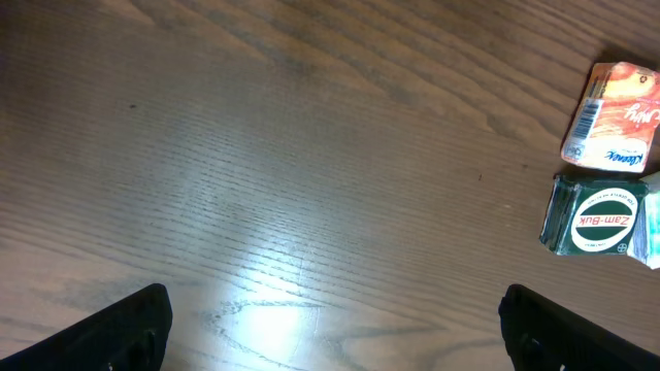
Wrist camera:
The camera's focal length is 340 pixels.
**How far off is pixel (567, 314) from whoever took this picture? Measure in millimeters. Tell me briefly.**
Looking through the camera, pixel (567, 314) is about 73 millimeters away.

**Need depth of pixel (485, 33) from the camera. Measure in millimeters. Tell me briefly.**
Pixel (485, 33) is at a depth of 236 millimeters.

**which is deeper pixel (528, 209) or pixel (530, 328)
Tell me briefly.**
Between pixel (528, 209) and pixel (530, 328), the one lying at greater depth is pixel (528, 209).

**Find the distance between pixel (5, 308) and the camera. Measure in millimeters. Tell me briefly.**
Pixel (5, 308) appears at a camera distance of 267 millimeters.

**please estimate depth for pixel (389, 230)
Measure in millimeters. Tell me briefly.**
Pixel (389, 230) appears at a camera distance of 277 millimeters.

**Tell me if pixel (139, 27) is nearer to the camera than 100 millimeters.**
no

